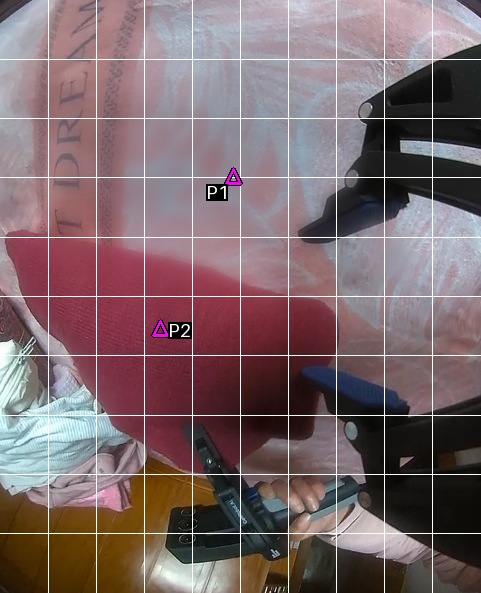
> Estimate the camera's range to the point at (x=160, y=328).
15.4 centimetres
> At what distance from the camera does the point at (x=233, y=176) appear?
14.7 centimetres
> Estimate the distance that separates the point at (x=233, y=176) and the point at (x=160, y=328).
10.8 centimetres
